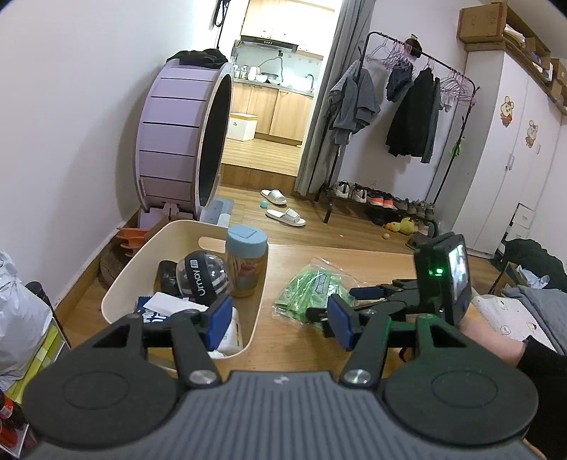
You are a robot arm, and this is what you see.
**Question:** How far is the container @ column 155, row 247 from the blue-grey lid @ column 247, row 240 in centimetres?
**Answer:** The container @ column 155, row 247 and the blue-grey lid @ column 247, row 240 sit about 11.1 cm from each other.

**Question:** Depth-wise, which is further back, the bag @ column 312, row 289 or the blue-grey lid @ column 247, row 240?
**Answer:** Of the two, the bag @ column 312, row 289 and the blue-grey lid @ column 247, row 240, the farther is the bag.

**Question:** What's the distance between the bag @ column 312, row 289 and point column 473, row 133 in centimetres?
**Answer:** The distance separating the bag @ column 312, row 289 and point column 473, row 133 is roughly 210.8 cm.

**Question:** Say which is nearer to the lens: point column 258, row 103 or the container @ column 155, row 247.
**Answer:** Looking at point column 258, row 103 and the container @ column 155, row 247, what sits nearer the lens is the container @ column 155, row 247.

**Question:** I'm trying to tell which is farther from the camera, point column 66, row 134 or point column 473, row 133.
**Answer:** Between point column 66, row 134 and point column 473, row 133, the object deeper in the scene is point column 473, row 133.

